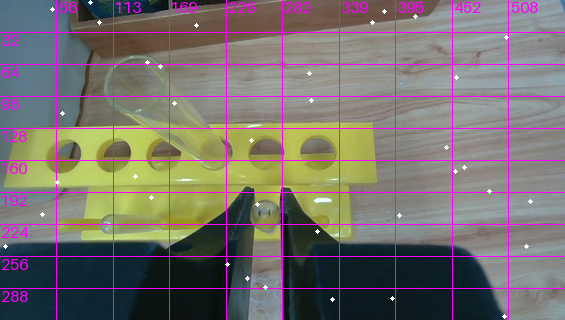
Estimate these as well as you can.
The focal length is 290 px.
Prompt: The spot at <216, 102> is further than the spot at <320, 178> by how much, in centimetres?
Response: approximately 11.2cm

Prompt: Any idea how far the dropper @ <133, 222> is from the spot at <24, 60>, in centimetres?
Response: approximately 14.3cm

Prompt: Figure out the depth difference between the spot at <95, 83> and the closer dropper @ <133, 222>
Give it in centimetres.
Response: approximately 10.2cm

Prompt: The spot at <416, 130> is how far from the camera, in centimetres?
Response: approximately 27.2cm

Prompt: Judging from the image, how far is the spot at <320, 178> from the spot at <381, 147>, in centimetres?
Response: approximately 12.3cm

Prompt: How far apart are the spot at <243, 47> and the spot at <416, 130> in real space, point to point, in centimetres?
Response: approximately 19.0cm

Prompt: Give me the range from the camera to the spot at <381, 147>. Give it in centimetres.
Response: approximately 26.9cm

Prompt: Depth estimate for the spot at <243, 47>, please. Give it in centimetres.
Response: approximately 29.5cm

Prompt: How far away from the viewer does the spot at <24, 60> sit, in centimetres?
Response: approximately 20.4cm

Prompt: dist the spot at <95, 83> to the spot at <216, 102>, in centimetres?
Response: approximately 12.7cm

